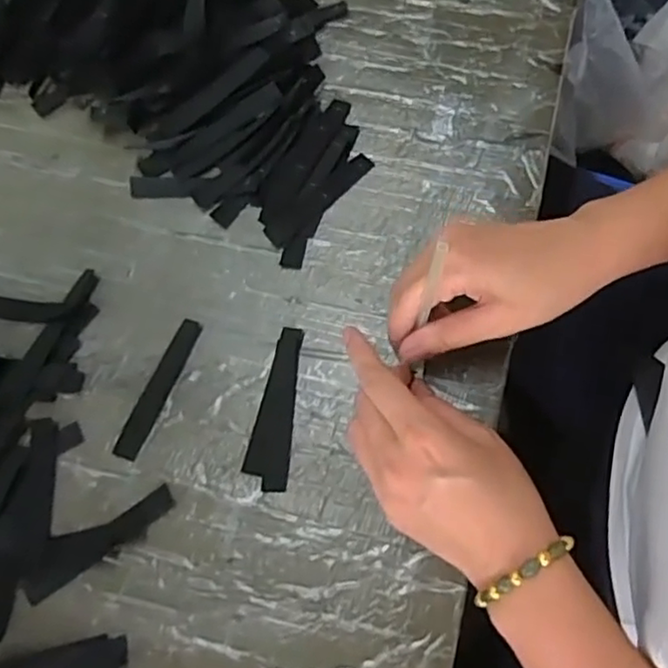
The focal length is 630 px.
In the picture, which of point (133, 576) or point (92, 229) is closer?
point (133, 576)

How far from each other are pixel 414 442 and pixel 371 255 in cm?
15.2

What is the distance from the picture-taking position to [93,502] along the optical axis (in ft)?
1.363

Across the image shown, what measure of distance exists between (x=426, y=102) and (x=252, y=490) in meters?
0.292

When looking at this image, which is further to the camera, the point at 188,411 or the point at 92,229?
the point at 92,229

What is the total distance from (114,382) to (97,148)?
177mm

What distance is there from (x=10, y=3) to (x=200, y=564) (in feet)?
1.462

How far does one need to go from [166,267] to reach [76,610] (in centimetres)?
21.0

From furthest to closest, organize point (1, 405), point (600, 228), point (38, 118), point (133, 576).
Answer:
point (38, 118) > point (1, 405) > point (133, 576) > point (600, 228)

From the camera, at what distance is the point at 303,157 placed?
1.463 feet

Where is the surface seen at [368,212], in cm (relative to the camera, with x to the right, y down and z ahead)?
(2.7, -8.7, 43.4)

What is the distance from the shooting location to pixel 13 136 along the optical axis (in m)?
0.501

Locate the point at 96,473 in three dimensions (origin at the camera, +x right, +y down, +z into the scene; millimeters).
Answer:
(-139, 81, 421)

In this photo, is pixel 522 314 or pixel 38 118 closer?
pixel 522 314

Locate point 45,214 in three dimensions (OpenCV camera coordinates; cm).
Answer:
(-20.1, -8.9, 48.1)

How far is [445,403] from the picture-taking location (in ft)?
1.228

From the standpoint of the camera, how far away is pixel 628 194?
339 mm

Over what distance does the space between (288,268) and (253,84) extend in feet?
0.469

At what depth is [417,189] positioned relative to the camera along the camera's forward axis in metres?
0.431

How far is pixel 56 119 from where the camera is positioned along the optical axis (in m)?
0.497

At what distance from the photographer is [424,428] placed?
0.321 meters

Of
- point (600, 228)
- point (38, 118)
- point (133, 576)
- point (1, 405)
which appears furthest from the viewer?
point (38, 118)

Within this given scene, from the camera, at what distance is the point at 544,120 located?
16.76 inches
